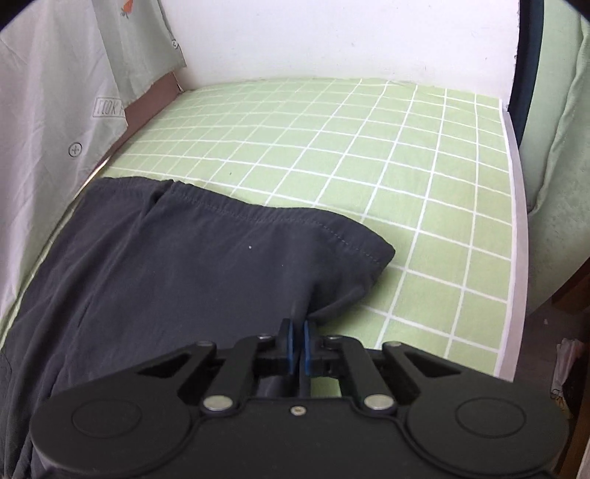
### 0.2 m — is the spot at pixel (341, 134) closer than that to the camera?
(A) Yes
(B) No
(B) No

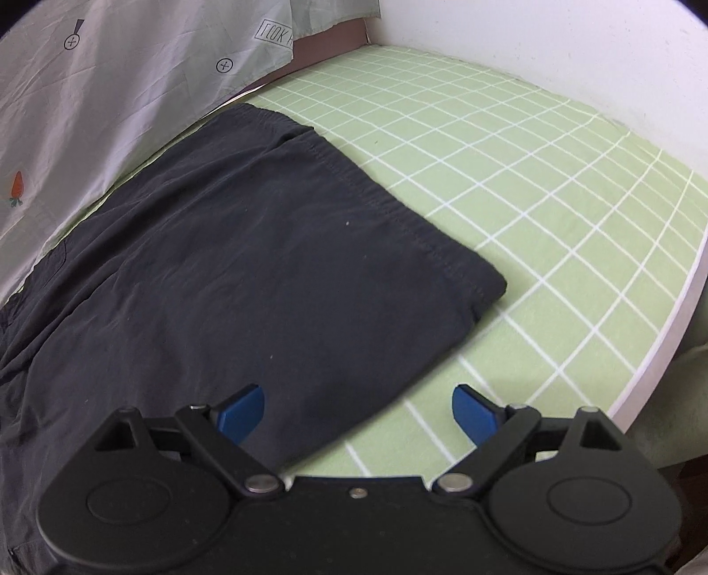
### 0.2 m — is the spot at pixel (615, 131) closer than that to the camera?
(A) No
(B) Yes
(A) No

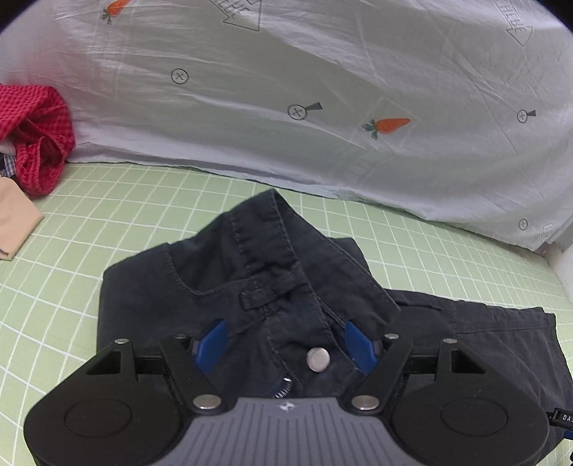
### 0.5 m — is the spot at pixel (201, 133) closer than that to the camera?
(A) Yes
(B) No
(A) Yes

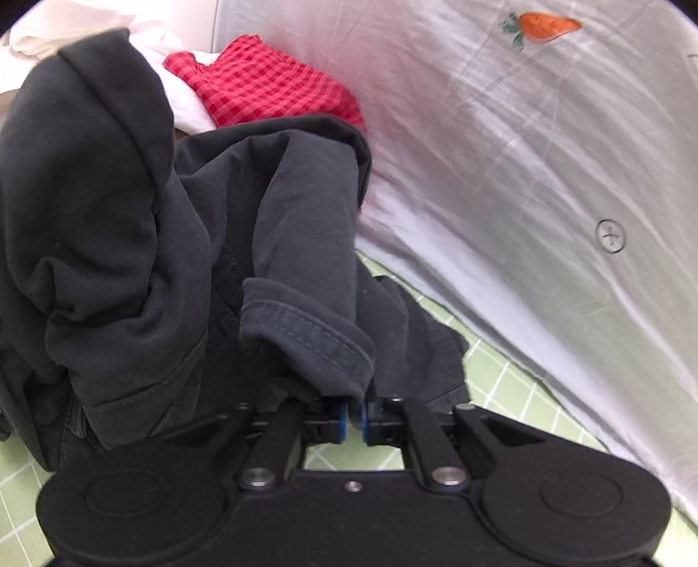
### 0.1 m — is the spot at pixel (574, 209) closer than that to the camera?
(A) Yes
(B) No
(B) No

